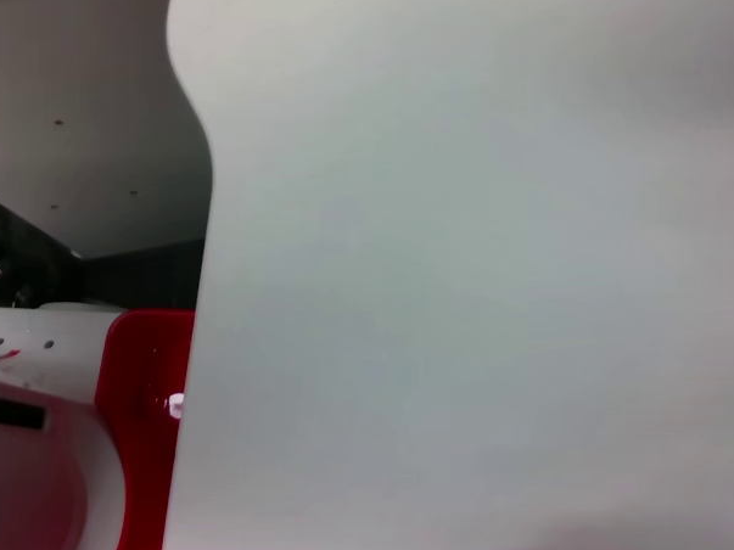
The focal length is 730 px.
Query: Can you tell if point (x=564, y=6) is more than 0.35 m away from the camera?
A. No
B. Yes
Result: A
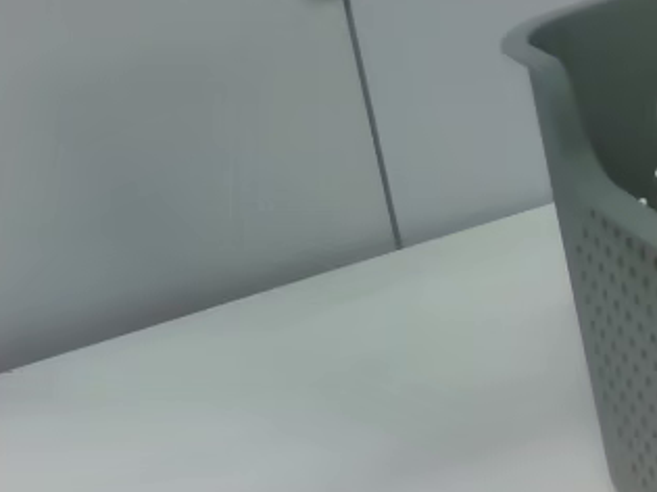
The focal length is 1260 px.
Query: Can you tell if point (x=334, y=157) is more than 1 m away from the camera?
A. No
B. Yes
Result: A
